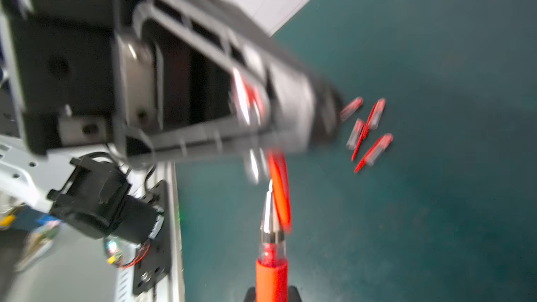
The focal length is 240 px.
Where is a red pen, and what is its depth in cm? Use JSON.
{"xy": [382, 144], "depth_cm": 26.1}
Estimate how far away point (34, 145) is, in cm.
9.2
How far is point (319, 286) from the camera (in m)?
0.22
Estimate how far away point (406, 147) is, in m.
0.25
